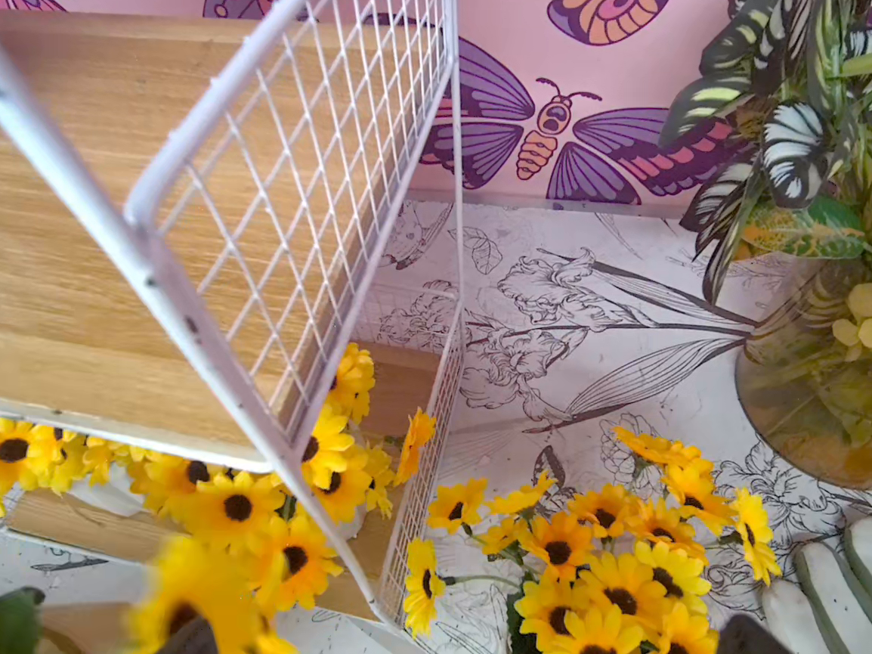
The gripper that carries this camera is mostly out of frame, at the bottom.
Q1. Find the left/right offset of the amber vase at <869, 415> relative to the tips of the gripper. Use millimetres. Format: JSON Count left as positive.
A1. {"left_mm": -247}

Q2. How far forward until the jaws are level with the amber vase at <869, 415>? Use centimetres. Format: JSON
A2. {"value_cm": 20.7}

